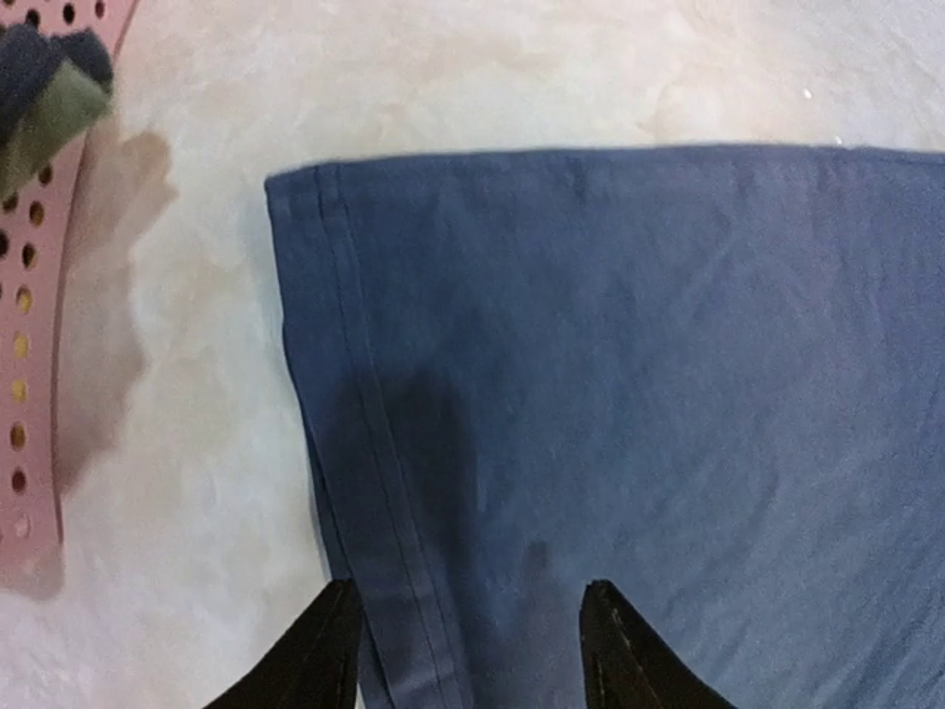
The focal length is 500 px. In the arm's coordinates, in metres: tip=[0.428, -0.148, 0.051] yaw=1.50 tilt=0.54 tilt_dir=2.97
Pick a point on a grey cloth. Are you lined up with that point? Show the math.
Grey cloth: pixel (651, 370)
Spot straight below the gripper: (460, 540)
Error right in the image: about 0.061 m
Error up in the image: about 0.051 m
Image right, in the arm's axes = (cos(yaw), sin(yaw)) = (cos(1.50), sin(1.50)) = (0.071, 0.997)
Image up, in the arm's axes = (-sin(yaw), cos(yaw)) = (-0.997, 0.071)
Move = error right * image right + error up * image up = 0.061 * (0.071, 0.997) + 0.051 * (-0.997, 0.071) = (-0.047, 0.064) m
Goal = tip + move = (0.428, -0.148) + (-0.047, 0.064) = (0.381, -0.084) m
Distance to move = sqrt((-0.047)^2 + 0.064^2) = 0.079 m
Lined up (within 0.02 m)? 0.079 >= 0.02, so no
